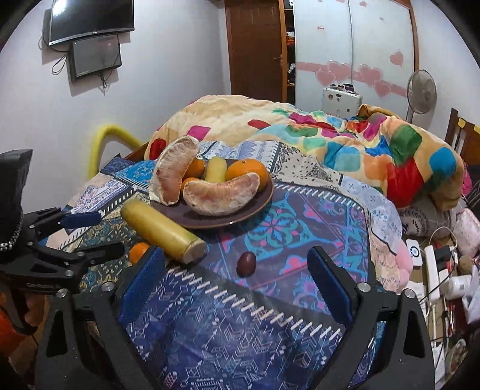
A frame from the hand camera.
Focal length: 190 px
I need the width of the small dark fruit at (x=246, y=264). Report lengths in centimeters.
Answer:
That'd be about 2.1 cm.
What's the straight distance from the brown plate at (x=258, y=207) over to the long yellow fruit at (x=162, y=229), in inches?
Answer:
Roughly 4.8 in.
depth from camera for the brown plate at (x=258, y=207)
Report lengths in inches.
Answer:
Maybe 9.5 in.
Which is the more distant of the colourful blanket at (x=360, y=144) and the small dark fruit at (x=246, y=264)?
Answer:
The colourful blanket is further away.
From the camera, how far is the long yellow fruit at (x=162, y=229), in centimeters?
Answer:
It's roughly 18.8 cm from the lens.
